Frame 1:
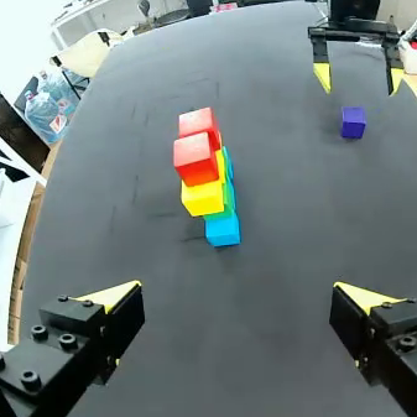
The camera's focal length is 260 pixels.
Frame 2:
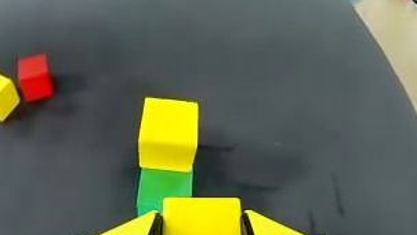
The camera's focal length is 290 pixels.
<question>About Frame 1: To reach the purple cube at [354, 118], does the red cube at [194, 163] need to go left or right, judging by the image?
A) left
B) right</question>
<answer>B</answer>
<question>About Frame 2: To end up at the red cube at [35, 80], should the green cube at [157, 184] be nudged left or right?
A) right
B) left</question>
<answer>B</answer>
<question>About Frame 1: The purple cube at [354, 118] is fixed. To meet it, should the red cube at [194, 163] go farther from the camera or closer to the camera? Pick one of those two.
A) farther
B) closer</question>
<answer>A</answer>
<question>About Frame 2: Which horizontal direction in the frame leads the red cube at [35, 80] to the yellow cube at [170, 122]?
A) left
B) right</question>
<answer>B</answer>
